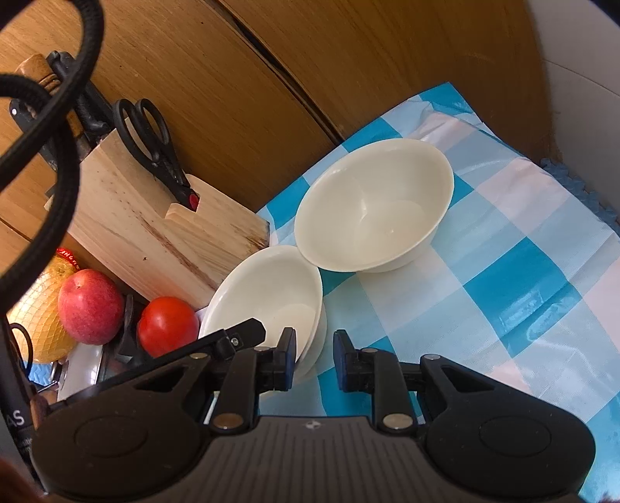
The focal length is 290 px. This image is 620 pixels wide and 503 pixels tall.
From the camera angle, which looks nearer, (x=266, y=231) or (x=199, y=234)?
(x=199, y=234)

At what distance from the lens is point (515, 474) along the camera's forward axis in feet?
0.107

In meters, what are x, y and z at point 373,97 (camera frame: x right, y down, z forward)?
(0.067, -0.190, 0.274)

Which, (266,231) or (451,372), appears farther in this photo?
(266,231)

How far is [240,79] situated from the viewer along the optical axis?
0.774 feet

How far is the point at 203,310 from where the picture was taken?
31.4 centimetres

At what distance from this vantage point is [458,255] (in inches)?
6.80

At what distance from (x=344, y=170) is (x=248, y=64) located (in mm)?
152

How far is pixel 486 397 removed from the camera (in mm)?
58

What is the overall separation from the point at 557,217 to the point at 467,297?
0.087 meters

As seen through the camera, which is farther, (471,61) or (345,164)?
(471,61)

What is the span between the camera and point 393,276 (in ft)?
0.642

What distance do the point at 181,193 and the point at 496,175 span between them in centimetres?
26.2

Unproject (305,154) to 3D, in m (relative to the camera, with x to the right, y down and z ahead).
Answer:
(-0.007, -0.132, 0.314)

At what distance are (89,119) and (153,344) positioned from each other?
0.746ft

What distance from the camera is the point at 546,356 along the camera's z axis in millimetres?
110

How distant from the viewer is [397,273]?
0.638ft

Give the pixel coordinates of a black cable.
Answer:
(47, 128)
